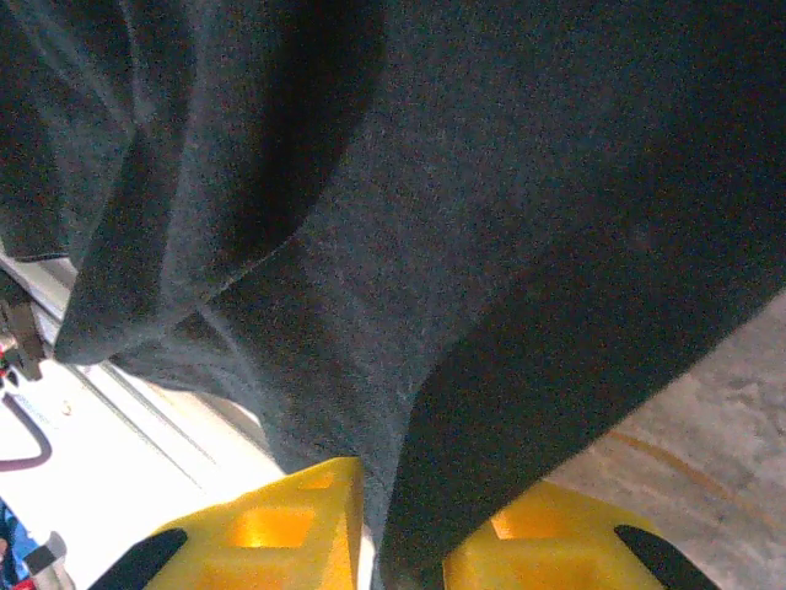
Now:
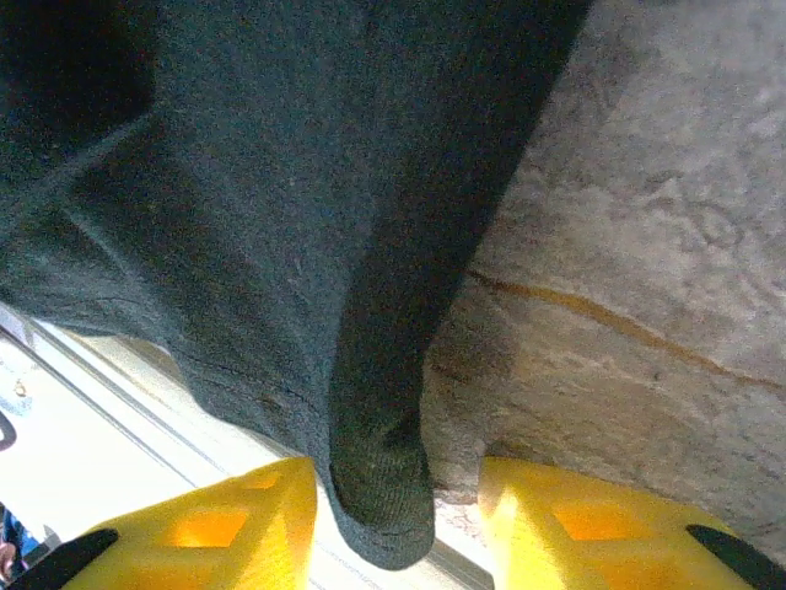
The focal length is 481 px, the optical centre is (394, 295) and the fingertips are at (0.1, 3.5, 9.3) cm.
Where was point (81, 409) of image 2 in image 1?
[119, 428]
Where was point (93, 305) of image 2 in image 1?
[189, 369]
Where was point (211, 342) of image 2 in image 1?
[311, 423]
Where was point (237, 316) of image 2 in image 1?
[338, 406]
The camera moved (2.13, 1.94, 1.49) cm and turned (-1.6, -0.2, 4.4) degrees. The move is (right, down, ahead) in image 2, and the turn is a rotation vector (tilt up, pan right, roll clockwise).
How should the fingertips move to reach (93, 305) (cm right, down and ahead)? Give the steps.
In image 1: (189, 369)
Lens distortion: small
Without the rotation = (189, 369) rotated by (1.6, 0.2, -4.4) degrees = (198, 371)
Disparity in x = 198 − 93 = 105 px
Pixels from centre = 198 − 394 = -196 px
Depth = (focal length × move right − pixels from centre × move ahead) ÷ disparity = (481 × 2.13 − (-196) × 1.49) ÷ 105 = (1024.53 − (-292.04)) ÷ 105 = 1316.57 ÷ 105 = 12.5 cm
Right of the camera = (x − centre x) × depth ÷ focal length = (93 − 394) × 12.5 ÷ 481 = -7.8 cm
Down from the camera = (y − centre y) × depth ÷ focal length = (305 − 295) × 12.5 ÷ 481 = 0.3 cm
Offset = (right, down, depth) − fingertips = (-7.8, 0.3, 12.5) − (0.1, 3.5, 9.3) = (-7.9, -3.2, 3.2) cm
Would the fingertips close on that exact spot? no
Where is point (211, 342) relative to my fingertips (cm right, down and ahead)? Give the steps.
In image 1: (311, 423)
Lens distortion: small
Without the rotation = (311, 423) rotated by (1.6, 0.2, -4.4) degrees = (323, 415)
Disparity in x = 323 − 211 = 112 px
Pixels from centre = 323 − 394 = -71 px
Depth = (focal length × move right − pixels from centre × move ahead) ÷ disparity = (481 × 2.13 − (-71) × 1.49) ÷ 112 = (1024.53 − (-105.79)) ÷ 112 = 1130.32 ÷ 112 = 10.1 cm
Right of the camera = (x − centre x) × depth ÷ focal length = (211 − 394) × 10.1 ÷ 481 = -3.8 cm
Down from the camera = (y − centre y) × depth ÷ focal length = (342 − 295) × 10.1 ÷ 481 = 1.0 cm
Offset = (right, down, depth) − fingertips = (-3.8, 1.0, 10.1) − (0.1, 3.5, 9.3) = (-3.9, -2.5, 0.8) cm
Would the fingertips close on that exact spot? no
